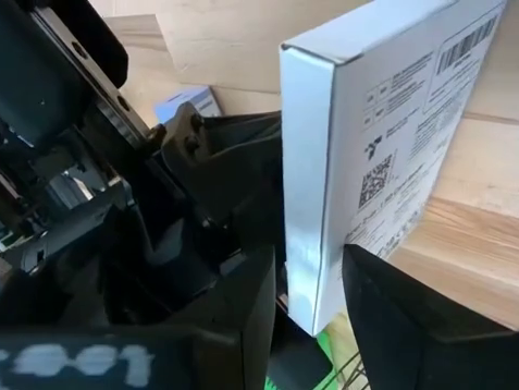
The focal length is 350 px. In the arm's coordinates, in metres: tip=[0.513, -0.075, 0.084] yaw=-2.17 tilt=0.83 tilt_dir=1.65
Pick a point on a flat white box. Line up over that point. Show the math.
Flat white box: pixel (386, 163)
Spot straight below the gripper: (312, 261)
Offset right in the image ≈ 0.005 m
Offset up in the image ≈ 0.025 m
Image right, in the arm's axes = (cos(yaw), sin(yaw)) = (cos(-2.17), sin(-2.17)) = (-0.564, -0.826)
Image up, in the arm's axes = (-sin(yaw), cos(yaw)) = (0.826, -0.564)
Move = offset right · image right + offset up · image up = 0.005 · (-0.564, -0.826) + 0.025 · (0.826, -0.564) = (0.018, -0.018) m
Goal = tip + move = (0.513, -0.075) + (0.018, -0.018) = (0.531, -0.093) m
Length of the move = √(0.018² + (-0.018)²) = 0.025 m
Already lined up (within 0.02 m)? 0.025 ≥ 0.02, so no
